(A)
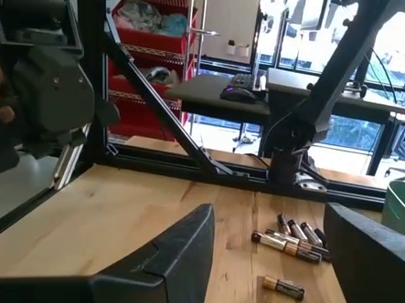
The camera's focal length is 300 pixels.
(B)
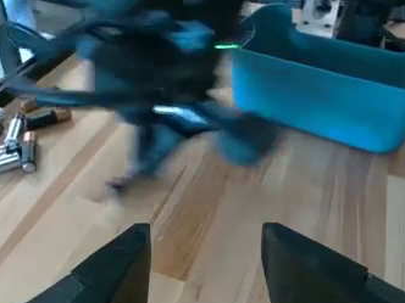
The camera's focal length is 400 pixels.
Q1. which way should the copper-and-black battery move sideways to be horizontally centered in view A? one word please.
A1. Left.

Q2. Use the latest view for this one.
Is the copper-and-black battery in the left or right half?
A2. Left.

